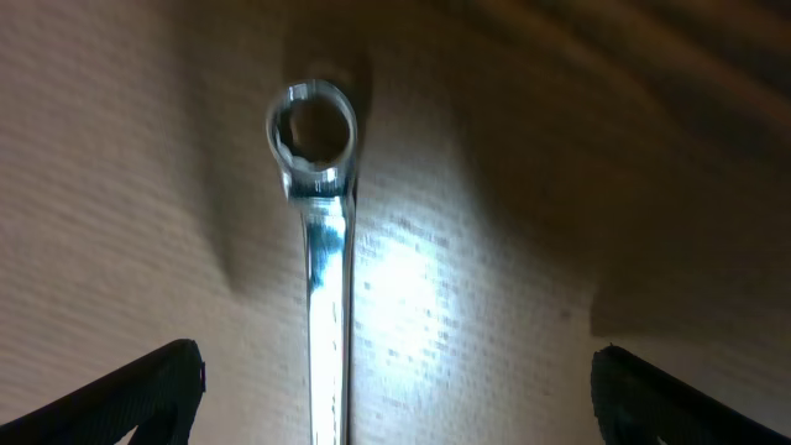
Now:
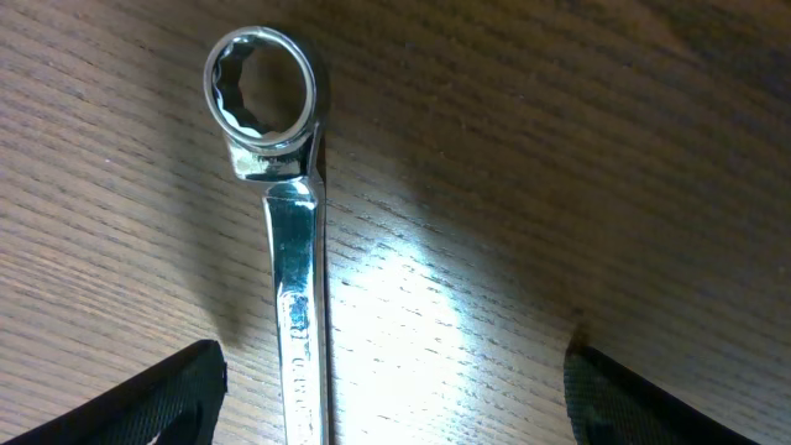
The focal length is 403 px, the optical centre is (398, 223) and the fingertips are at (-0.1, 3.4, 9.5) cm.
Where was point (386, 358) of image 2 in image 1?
[400, 352]
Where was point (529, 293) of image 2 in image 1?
[526, 299]
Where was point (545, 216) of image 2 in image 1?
[541, 237]
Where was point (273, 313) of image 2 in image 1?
[304, 310]
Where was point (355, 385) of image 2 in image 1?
[371, 373]
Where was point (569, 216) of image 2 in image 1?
[561, 238]
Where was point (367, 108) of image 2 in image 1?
[393, 145]
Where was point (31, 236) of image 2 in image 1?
[96, 241]
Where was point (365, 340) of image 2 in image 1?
[382, 335]
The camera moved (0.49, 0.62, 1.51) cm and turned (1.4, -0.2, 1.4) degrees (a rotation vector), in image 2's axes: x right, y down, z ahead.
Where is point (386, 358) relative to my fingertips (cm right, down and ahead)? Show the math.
Same point in image 1: (400, 352)
Lens distortion: small
Without the rotation = (400, 352) rotated by (-1.4, 0.2, -1.4) degrees = (405, 363)
Disparity in x = 405 - 386 = 19 px
Pixels from centre = 405 - 398 = 7 px
Depth = (focal length * move right - pixels from centre * move ahead) / disparity = (403 * 0.49 - 7 * 1.51) / 19 = (197.47 - 10.57) / 19 = 186.9 / 19 = 9.8 cm
Right of the camera = (x - centre x) * depth / focal length = (386 - 398) * 9.8 / 403 = -0.3 cm
Down from the camera = (y - centre y) * depth / focal length = (358 - 223) * 9.8 / 403 = 3.3 cm
From the fingertips = (right, down, depth) - fingertips = (-0.3, 3.3, 9.8) - (-0.1, 3.4, 9.5) = (-0.2, -0.1, 0.3) cm
Would the fingertips close on that exact spot? yes
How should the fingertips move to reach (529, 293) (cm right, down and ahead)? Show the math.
Same point in image 1: (526, 299)
Lens distortion: small
Without the rotation = (526, 299) rotated by (-1.4, 0.2, -1.4) degrees = (530, 306)
Disparity in y = 306 - 293 = 13 px
Pixels from centre = 306 - 223 = 83 px
Depth = (focal length * move down - pixels from centre * move ahead) / disparity = (403 * 0.62 - 83 * 1.51) / 13 = (249.86 - 125.33) / 13 = 124.53 / 13 = 9.6 cm
Right of the camera = (x - centre x) * depth / focal length = (529 - 398) * 9.6 / 403 = 3.1 cm
Down from the camera = (y - centre y) * depth / focal length = (293 - 223) * 9.6 / 403 = 1.7 cm
From the fingertips = (right, down, depth) - fingertips = (3.1, 1.7, 9.6) - (-0.1, 3.4, 9.5) = (3.2, -1.7, 0.1) cm
Would the fingertips close on that exact spot? maybe
